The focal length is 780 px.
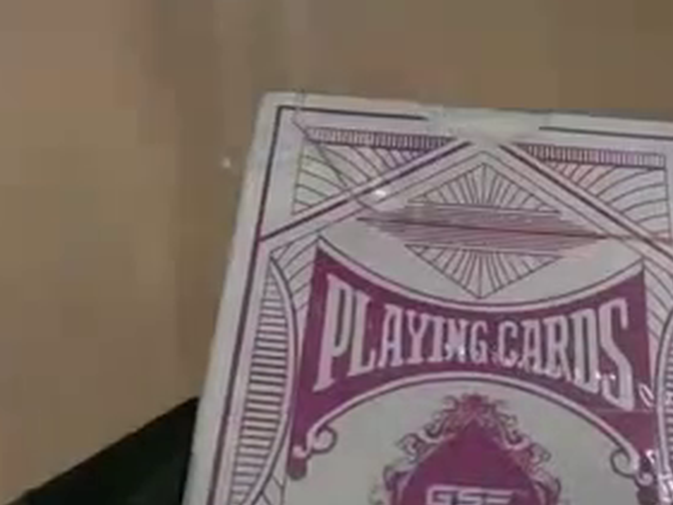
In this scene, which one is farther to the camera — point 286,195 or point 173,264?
point 173,264

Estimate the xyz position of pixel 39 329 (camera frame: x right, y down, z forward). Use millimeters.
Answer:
(-63, 17, 171)

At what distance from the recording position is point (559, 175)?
0.10m

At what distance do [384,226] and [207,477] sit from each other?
37 millimetres

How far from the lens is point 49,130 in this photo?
0.18 m

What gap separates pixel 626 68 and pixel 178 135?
0.10 m

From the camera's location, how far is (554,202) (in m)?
0.10

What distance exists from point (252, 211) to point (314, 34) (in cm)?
8.8

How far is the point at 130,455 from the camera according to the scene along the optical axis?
0.280 ft

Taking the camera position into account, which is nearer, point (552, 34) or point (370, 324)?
point (370, 324)

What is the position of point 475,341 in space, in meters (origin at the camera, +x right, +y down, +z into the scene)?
(0.017, 0.010, 0.090)

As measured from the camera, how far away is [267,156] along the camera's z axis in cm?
10.7

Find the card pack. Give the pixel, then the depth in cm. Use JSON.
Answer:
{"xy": [463, 487], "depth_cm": 8.2}

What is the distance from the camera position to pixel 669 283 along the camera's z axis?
93mm

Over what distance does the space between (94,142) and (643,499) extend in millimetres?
142

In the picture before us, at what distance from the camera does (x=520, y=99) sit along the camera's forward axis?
167 millimetres

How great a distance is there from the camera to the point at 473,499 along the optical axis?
0.08 meters
